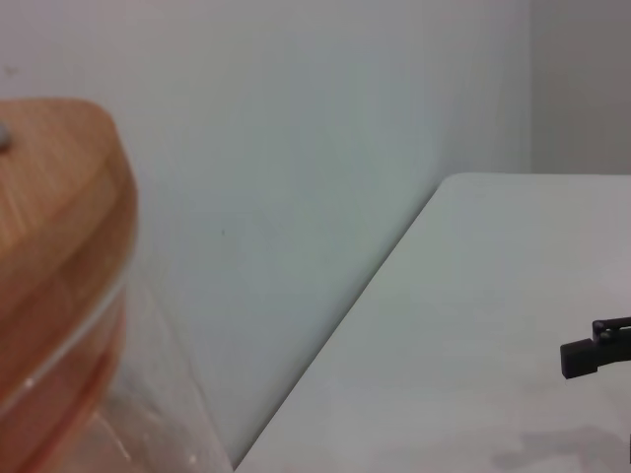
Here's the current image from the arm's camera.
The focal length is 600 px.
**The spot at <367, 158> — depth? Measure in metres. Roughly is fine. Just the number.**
0.58

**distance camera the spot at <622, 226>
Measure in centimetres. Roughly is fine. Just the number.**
61

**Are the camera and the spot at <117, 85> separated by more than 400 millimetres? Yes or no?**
no

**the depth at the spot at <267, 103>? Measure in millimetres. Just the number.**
433

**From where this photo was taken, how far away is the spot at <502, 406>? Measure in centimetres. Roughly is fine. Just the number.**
44

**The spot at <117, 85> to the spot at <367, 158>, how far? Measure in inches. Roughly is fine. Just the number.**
12

